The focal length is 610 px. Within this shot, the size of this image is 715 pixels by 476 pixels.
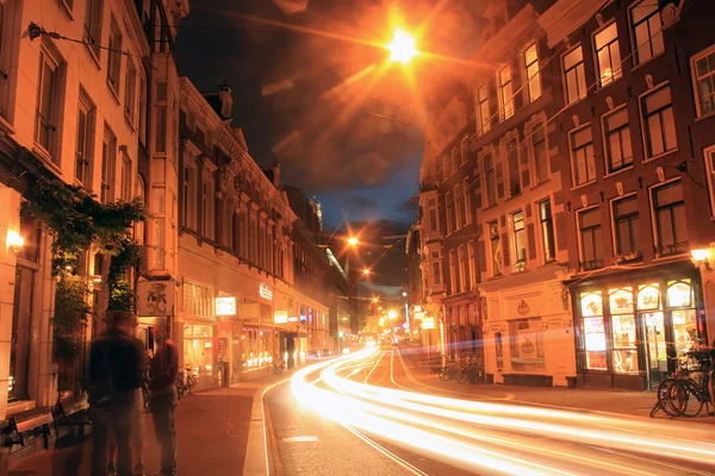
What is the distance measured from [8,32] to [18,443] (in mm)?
5915

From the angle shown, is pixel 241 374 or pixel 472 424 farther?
pixel 241 374

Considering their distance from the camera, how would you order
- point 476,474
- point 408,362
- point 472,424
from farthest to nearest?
point 408,362, point 472,424, point 476,474

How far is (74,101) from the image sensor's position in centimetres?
1152

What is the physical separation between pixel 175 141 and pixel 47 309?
520 inches

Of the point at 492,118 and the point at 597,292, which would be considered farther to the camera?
the point at 492,118

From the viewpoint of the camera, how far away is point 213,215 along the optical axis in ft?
92.4

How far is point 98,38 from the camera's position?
13.4m

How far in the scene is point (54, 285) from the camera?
34.0ft

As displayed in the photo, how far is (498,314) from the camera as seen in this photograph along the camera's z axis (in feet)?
88.2

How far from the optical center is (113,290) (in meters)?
13.2

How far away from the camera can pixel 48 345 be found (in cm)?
1016

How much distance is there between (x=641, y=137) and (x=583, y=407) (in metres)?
8.97

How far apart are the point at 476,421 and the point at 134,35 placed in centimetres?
1361

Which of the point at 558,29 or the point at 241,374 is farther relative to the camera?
the point at 241,374

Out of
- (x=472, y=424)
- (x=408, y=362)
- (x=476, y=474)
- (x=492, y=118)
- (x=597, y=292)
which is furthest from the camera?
(x=408, y=362)

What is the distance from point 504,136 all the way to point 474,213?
509 cm

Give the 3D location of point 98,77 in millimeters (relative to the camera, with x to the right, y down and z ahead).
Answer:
(-5642, -3489, 13250)

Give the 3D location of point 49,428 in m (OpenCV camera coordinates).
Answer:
(-5.02, 3.12, 9.92)

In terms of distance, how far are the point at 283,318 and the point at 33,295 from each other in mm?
30510

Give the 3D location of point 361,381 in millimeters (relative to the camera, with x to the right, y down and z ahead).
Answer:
(194, 6665, 28250)

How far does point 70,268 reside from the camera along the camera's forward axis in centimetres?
1085

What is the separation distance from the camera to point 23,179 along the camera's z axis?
9211 millimetres
